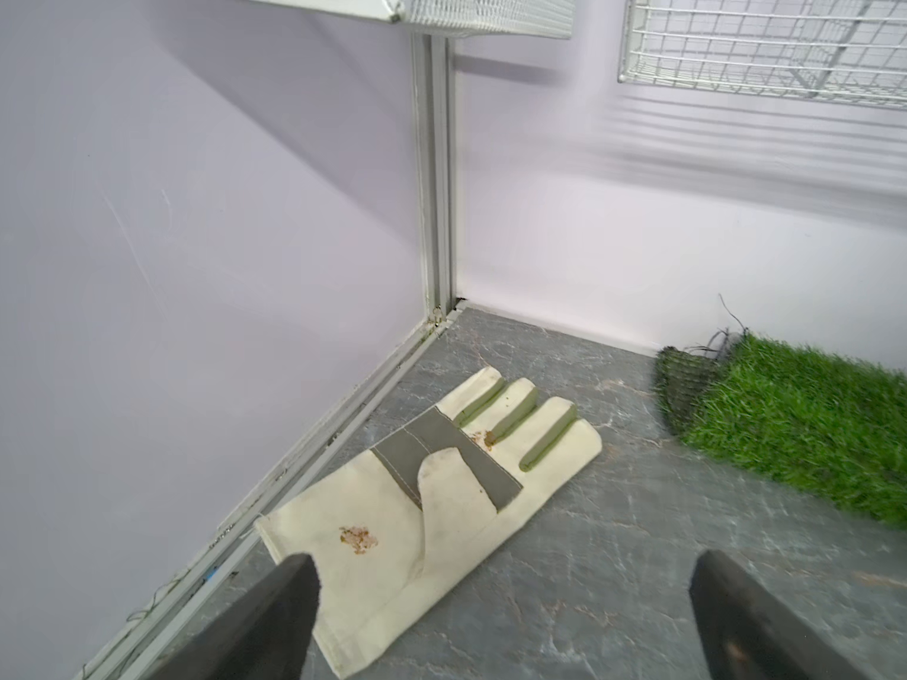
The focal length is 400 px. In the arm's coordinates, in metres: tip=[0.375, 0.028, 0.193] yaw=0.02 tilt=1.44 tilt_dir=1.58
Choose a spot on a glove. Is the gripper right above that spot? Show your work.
Glove: pixel (444, 491)
Going straight down, the gripper lands: below the picture
Offset right in the picture ≈ -0.028 m
Offset up in the picture ≈ 0.149 m
Picture right, in the arm's axes = (cos(yaw), sin(yaw)) = (cos(0.02), sin(0.02)) = (1.000, 0.020)
Picture up, in the arm's axes = (-sin(yaw), cos(yaw)) = (-0.020, 1.000)
Move = offset right × picture right + offset up × picture up = -0.028 × (1.000, 0.020) + 0.149 × (-0.020, 1.000) = (-0.031, 0.148) m
New position = tip + move = (0.375, 0.028) + (-0.031, 0.148) = (0.344, 0.176) m
Length of the move = √((-0.031)² + 0.148²) = 0.151 m
Lined up (within 0.02 m)? 0.151 ≥ 0.02, so no
